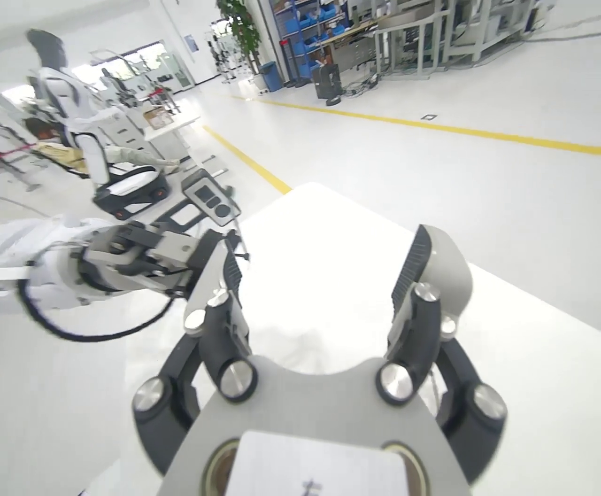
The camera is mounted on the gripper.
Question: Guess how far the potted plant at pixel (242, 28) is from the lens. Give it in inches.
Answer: 168.3 in

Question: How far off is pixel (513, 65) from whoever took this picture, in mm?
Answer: 2446 mm

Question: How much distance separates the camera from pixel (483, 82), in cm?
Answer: 237.4 cm

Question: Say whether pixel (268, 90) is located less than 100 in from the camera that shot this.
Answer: no

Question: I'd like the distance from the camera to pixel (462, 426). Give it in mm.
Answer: 56 mm

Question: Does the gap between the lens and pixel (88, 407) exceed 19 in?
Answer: yes

